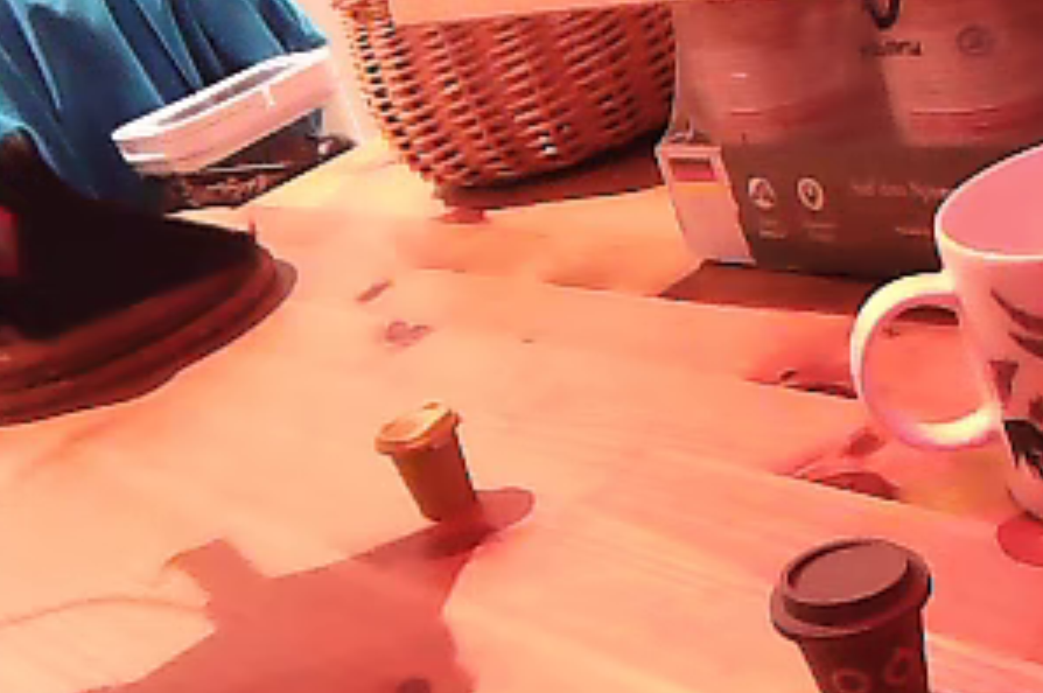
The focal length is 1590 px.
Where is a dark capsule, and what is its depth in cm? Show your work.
Pixel: (855, 638)
Opposite edges: (796, 645), (926, 642)
Apparent size = √((926 − 796)² + (645 − 642)²) = 130 px
Real size ≈ 3.0 cm
Depth = focal length × real size ÷ apparent size = 1590 × 3.0 ÷ 130 = 36.7 cm
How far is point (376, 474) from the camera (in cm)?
60.5
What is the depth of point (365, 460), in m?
0.620
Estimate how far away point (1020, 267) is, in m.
0.384
